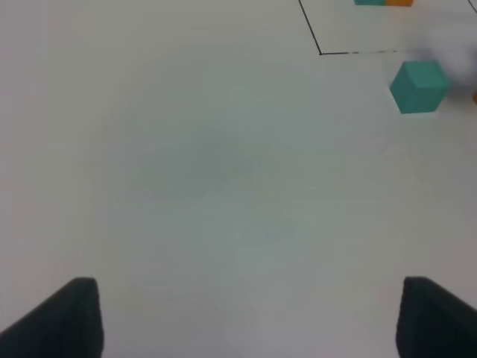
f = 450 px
The width across the teal cube near (419,87) works out to 6.1 centimeters.
The distance from the camera to the teal cube near (419,87) is 46.8 centimeters.
